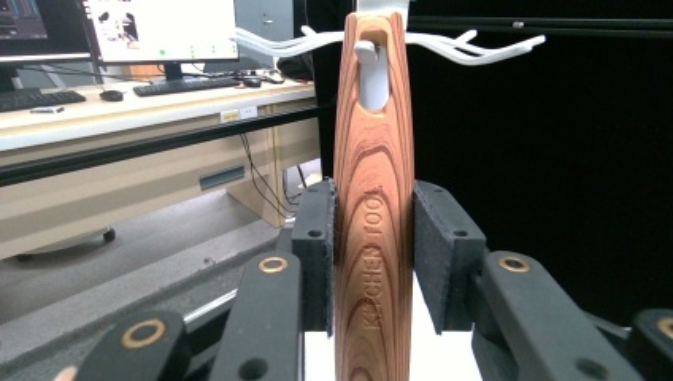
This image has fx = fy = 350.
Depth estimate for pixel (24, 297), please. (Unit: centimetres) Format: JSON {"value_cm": 134.6}
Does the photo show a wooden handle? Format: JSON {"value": true}
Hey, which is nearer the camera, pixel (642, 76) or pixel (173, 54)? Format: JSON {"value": "pixel (642, 76)"}
